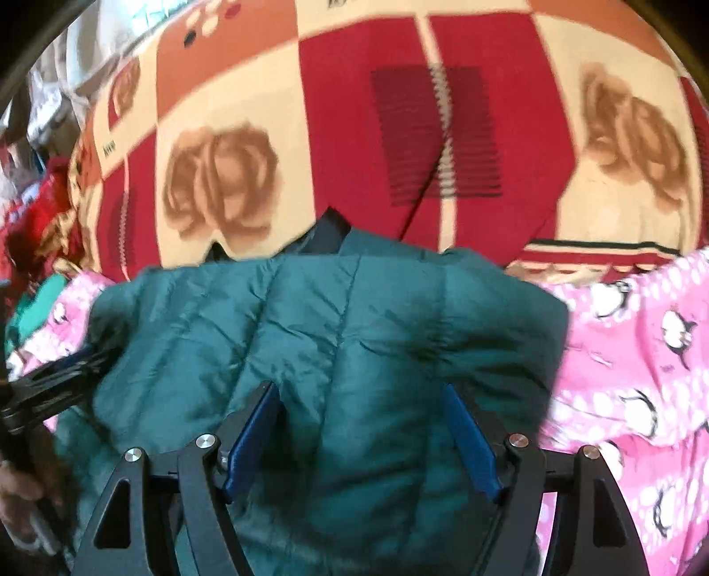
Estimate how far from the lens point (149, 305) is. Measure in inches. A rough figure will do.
about 8 in
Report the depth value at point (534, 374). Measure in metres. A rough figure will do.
about 0.12 m
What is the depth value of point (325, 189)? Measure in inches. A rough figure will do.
about 9 in
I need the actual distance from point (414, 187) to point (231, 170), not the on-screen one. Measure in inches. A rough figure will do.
about 8 in
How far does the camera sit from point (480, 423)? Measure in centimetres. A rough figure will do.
about 8 cm
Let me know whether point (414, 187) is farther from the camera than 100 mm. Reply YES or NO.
YES
